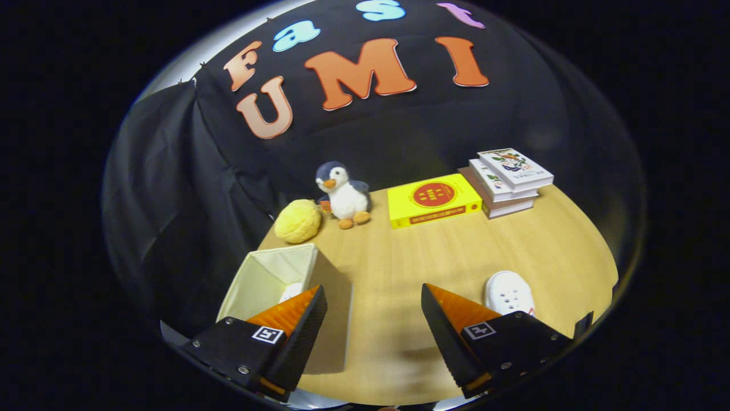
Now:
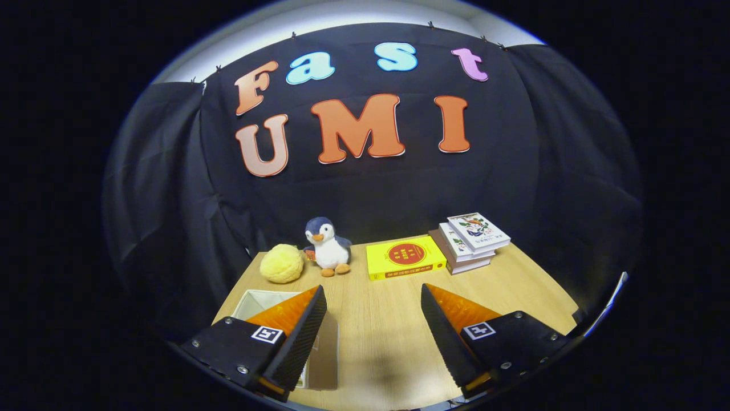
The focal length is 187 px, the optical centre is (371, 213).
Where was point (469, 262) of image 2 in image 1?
[508, 203]
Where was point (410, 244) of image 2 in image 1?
[437, 183]
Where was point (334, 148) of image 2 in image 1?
[338, 94]
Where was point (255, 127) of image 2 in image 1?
[253, 95]
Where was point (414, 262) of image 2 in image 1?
[444, 203]
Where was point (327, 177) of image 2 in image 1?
[336, 123]
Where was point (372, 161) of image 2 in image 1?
[382, 100]
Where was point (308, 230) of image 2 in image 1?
[318, 178]
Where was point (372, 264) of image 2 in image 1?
[394, 209]
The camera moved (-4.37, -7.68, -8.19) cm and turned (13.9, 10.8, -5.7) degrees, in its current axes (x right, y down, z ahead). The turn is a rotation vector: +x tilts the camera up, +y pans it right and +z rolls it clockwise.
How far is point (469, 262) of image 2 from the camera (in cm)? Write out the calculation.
Same point in image 1: (508, 203)
Lens distortion: too large to triangulate
Depth by eye ≈ 53.1 cm
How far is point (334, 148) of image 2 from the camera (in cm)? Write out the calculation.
Same point in image 1: (338, 94)
Lens distortion: too large to triangulate
Depth by eye ≈ 73.9 cm
